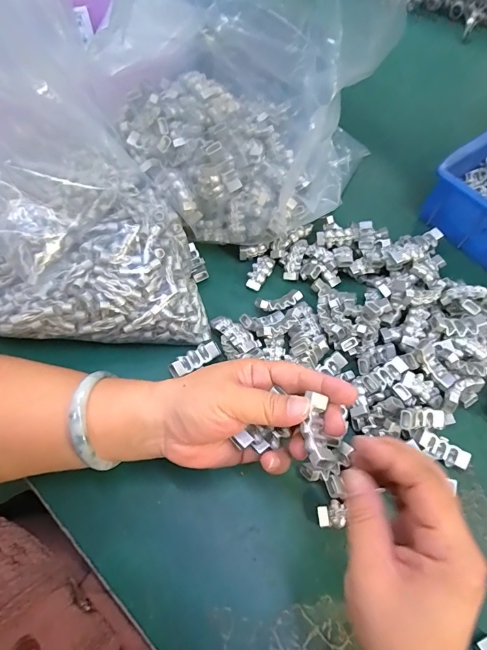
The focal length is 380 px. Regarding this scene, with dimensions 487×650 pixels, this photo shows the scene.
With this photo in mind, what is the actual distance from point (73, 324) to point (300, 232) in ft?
0.814

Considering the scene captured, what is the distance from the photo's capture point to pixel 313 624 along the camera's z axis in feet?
0.858

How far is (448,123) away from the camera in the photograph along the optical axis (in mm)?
719

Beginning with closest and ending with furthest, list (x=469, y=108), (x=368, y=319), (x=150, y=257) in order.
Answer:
(x=150, y=257) → (x=368, y=319) → (x=469, y=108)

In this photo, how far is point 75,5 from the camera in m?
0.542

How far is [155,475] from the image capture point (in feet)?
0.999

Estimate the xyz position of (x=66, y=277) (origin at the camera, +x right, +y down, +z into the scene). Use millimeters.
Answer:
(-145, -39, 316)

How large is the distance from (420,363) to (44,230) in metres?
0.337

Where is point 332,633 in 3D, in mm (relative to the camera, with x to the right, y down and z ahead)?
(61, 212, 259)

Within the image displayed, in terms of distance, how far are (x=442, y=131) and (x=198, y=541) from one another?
801mm

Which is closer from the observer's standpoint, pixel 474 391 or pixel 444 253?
pixel 474 391

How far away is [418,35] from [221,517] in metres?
0.869

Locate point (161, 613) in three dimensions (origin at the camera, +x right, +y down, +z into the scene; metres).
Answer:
(-0.056, 0.195, 0.260)

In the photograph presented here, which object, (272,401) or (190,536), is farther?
(190,536)

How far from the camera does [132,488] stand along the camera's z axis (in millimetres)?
299

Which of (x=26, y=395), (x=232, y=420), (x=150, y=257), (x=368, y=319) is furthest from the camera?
(x=368, y=319)

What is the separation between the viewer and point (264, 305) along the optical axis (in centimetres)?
37.2

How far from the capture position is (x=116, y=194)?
13.50 inches

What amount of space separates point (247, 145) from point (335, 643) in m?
0.436

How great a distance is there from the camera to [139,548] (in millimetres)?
279

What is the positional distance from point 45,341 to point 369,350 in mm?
296

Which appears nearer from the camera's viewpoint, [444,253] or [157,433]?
[157,433]

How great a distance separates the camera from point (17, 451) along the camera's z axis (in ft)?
0.841
